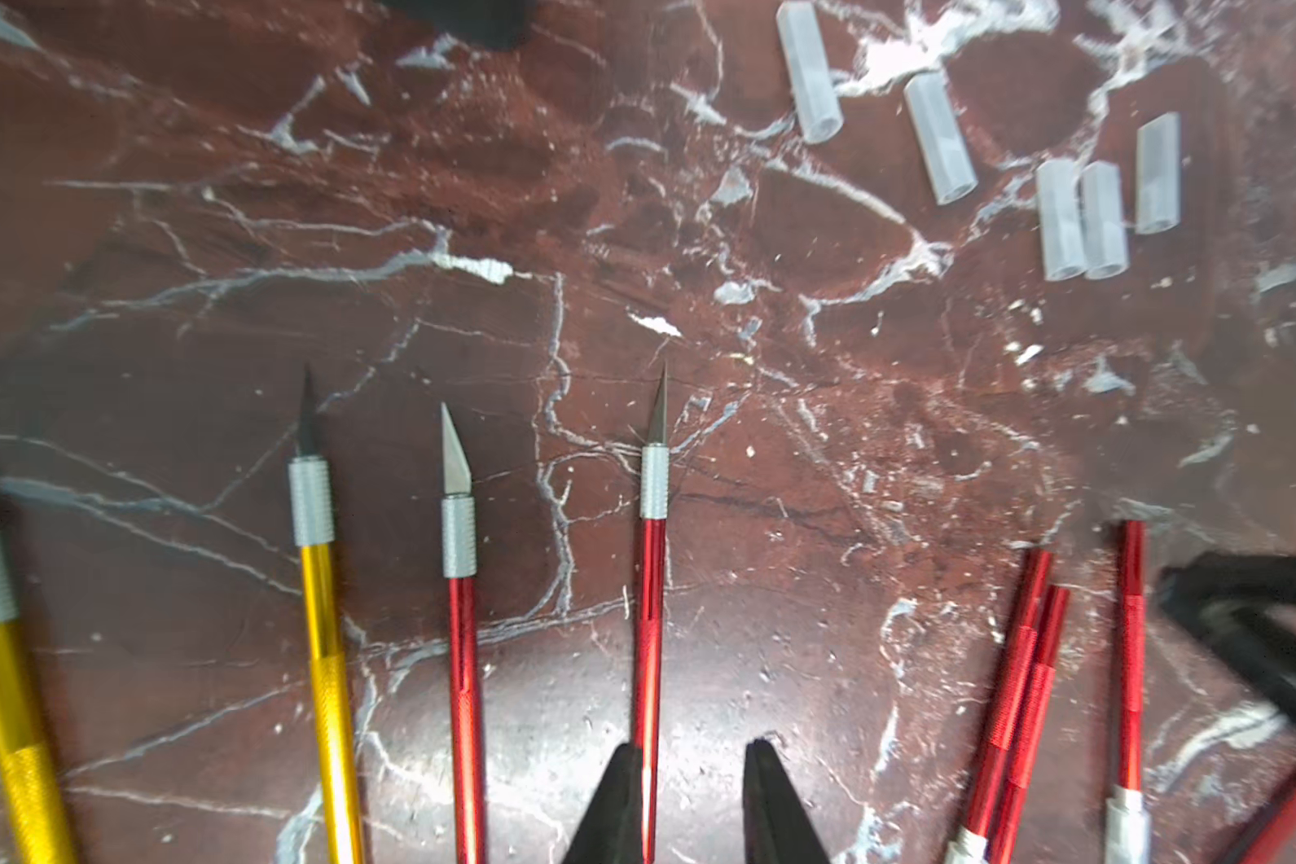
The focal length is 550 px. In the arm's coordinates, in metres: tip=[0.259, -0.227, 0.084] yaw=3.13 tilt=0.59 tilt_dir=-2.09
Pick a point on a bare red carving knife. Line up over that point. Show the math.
Bare red carving knife: pixel (651, 628)
Where the gripper would land: (617, 645)
Gap right in the picture ~ 0.010 m
Gap up in the picture ~ 0.005 m
Picture right, in the arm's axes = (cos(yaw), sin(yaw)) = (cos(3.13), sin(3.13)) = (-1.000, 0.012)
Picture up, in the arm's axes = (-sin(yaw), cos(yaw)) = (-0.012, -1.000)
Move = gap right * picture right + gap up * picture up = 0.010 * (-1.000, 0.012) + 0.005 * (-0.012, -1.000) = (-0.010, -0.005) m
Target = tip + move = (0.259, -0.227) + (-0.010, -0.005) = (0.249, -0.232) m
Distance to move = sqrt((-0.010)**2 + (-0.005)**2) = 0.011 m
Lined up before the move (within 0.02 m)? 0.011 < 0.02, so yes
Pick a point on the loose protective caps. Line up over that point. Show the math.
Loose protective caps: pixel (1104, 221)
Where the gripper would land: (617, 645)
Gap right in the picture ~ 0.183 m
Gap up in the picture ~ 0.136 m
Picture right, in the arm's axes = (cos(yaw), sin(yaw)) = (cos(3.13), sin(3.13)) = (-1.000, 0.012)
Picture up, in the arm's axes = (-sin(yaw), cos(yaw)) = (-0.012, -1.000)
Move = gap right * picture right + gap up * picture up = 0.183 * (-1.000, 0.012) + 0.136 * (-0.012, -1.000) = (-0.185, -0.134) m
Target = tip + move = (0.259, -0.227) + (-0.185, -0.134) = (0.074, -0.361) m
Distance to move = sqrt((-0.185)**2 + (-0.134)**2) = 0.228 m
Lined up before the move (within 0.02 m)? 0.228 >= 0.02, so no
